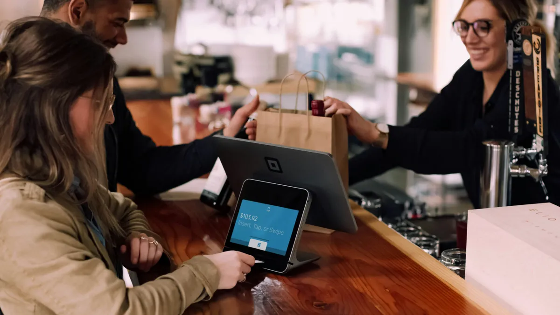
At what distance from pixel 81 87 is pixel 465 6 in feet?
4.74

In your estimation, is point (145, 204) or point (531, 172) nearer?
point (531, 172)

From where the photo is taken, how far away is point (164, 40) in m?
6.11

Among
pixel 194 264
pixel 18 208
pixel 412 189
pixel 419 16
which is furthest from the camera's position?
pixel 419 16

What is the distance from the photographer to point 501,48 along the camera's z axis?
1.97 m

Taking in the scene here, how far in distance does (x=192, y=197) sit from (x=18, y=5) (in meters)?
4.38

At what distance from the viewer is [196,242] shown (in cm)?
150

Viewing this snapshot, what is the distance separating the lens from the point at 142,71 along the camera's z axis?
20.0 feet

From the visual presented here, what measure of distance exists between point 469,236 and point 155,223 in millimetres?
882

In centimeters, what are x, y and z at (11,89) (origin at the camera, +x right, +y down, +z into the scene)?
(-45, -11, 99)

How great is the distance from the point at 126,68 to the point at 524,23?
5018mm

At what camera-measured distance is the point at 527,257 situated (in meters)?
1.01

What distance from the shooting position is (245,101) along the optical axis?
4262 millimetres

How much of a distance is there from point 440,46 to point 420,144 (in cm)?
341

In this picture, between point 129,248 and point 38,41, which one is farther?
point 129,248

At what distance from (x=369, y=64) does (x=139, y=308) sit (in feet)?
17.6

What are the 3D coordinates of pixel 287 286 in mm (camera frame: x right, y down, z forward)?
(16, 267, 1225)

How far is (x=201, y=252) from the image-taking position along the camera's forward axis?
4.68ft

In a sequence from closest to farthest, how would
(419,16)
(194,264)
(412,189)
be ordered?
(194,264), (412,189), (419,16)

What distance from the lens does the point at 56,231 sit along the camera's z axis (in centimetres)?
97

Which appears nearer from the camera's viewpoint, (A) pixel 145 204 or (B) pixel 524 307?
(B) pixel 524 307

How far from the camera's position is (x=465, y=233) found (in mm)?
1704

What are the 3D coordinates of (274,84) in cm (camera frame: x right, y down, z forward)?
(-5, -68, 552)
